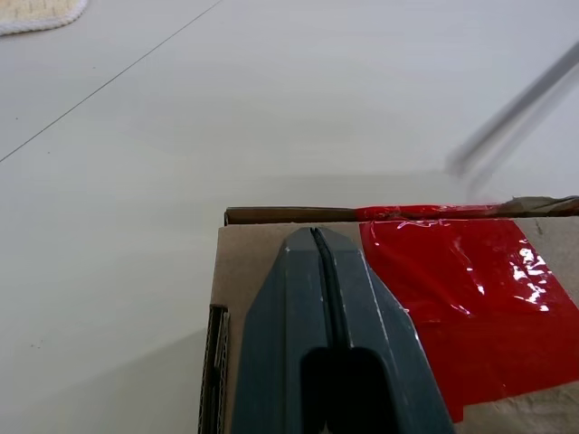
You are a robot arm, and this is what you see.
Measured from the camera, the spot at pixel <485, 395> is 8.4 centimetres away.
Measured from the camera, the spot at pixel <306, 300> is 6.4 centimetres away.
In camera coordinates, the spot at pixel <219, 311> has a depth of 9.4 centimetres.
